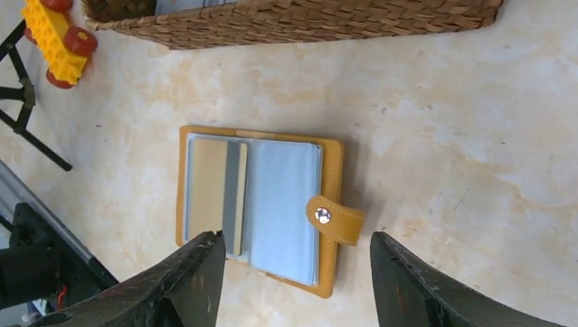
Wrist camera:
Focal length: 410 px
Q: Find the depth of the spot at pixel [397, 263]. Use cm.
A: about 10.6 cm
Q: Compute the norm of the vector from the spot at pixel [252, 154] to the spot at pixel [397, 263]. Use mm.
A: about 201 mm
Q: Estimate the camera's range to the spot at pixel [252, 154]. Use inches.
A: about 11.7 in
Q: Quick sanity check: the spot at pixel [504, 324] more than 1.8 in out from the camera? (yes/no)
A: yes
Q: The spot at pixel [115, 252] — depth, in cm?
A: about 41.9 cm
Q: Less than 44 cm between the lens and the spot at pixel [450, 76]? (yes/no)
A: yes
